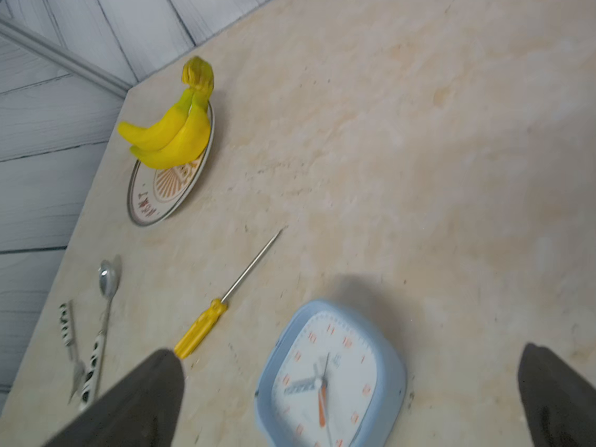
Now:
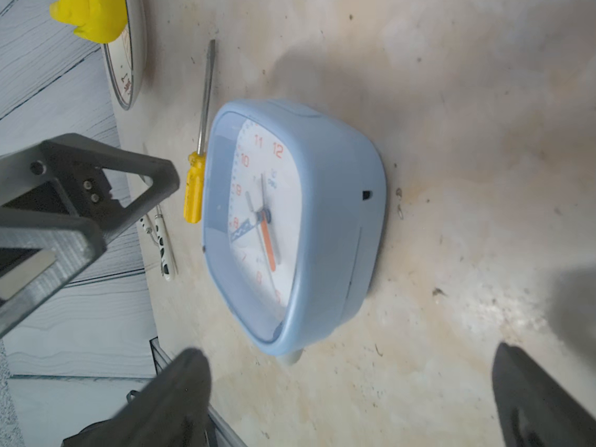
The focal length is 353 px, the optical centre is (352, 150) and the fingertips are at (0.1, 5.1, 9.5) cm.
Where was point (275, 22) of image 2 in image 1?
[346, 253]
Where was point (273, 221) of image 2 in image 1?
[328, 390]
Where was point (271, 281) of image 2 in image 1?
[315, 435]
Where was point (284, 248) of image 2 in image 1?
[333, 411]
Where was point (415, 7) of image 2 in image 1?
[445, 298]
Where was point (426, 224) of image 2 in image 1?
[426, 421]
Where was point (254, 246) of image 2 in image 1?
[308, 404]
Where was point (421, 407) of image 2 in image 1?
out of view
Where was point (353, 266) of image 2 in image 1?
[377, 440]
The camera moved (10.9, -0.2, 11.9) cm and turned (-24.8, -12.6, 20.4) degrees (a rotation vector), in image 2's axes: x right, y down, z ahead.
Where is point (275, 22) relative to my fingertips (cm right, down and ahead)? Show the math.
Match in image 1: (346, 253)
Lens distortion: small
Without the rotation = (346, 253) rotated by (24.8, 12.6, -20.4) degrees = (433, 82)
Parallax in x = 433 - 275 = 158 px
Pixels from centre = 433 - 352 = 81 px
Depth = (focal length × move right - pixels from centre × move ahead) / parallax = (353 × 10.9 - 81 × 11.9) / 158 = (3847.7 - 963.9) / 158 = 2883.8 / 158 = 18.3 cm
Right of the camera ≈ -4.0 cm
Down from the camera ≈ -6.2 cm
Offset = (right, down, depth) - fingertips = (-4.0, -6.2, 18.3) - (0.1, 5.1, 9.5) = (-4.1, -11.3, 8.8) cm
Between the fingers? no
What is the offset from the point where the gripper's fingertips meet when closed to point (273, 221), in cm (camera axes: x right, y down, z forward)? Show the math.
Match in image 1: (328, 390)
Lens distortion: small
Without the rotation = (328, 390) rotated by (24.8, 12.6, -20.4) degrees = (452, 196)
Parallax in x = 452 - 273 = 179 px
Pixels from centre = 452 - 352 = 100 px
Depth = (focal length × move right - pixels from centre × move ahead) / parallax = (353 × 10.9 - 100 × 11.9) / 179 = (3847.7 - 1190) / 179 = 2657.7 / 179 = 14.8 cm
Right of the camera ≈ -3.3 cm
Down from the camera ≈ 2.8 cm
Offset = (right, down, depth) - fingertips = (-3.3, 2.8, 14.8) - (0.1, 5.1, 9.5) = (-3.4, -2.3, 5.3) cm
Between the fingers? no
